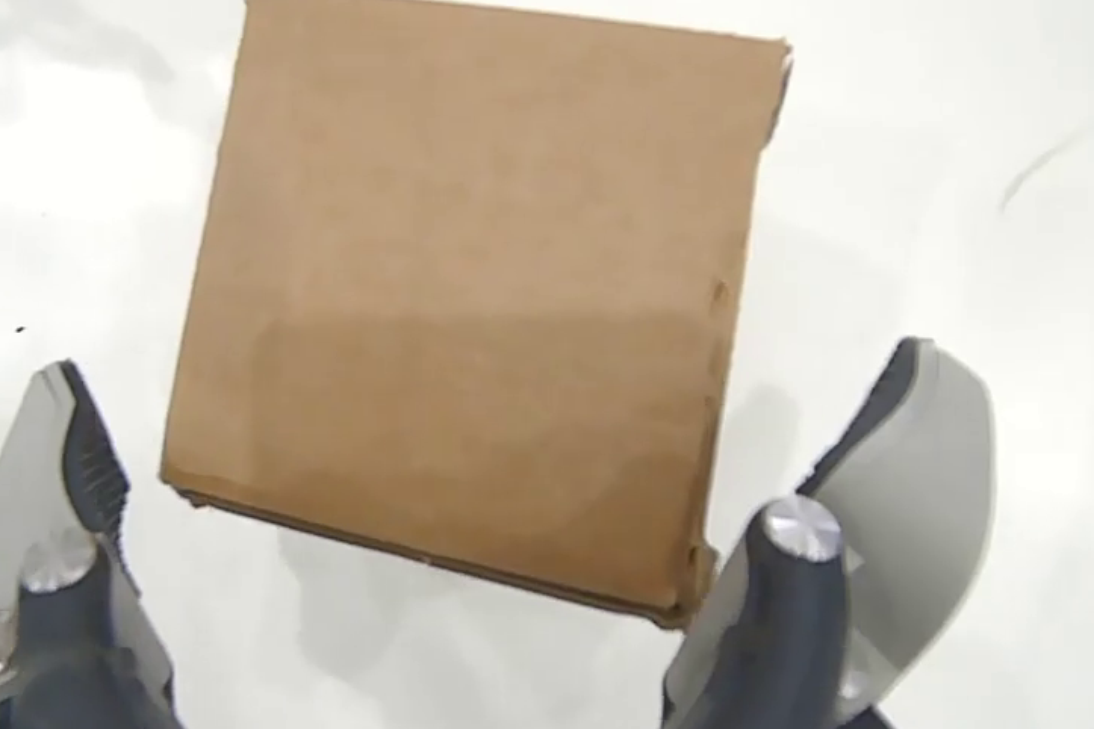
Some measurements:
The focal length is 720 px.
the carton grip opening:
3 inches
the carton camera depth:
4 inches
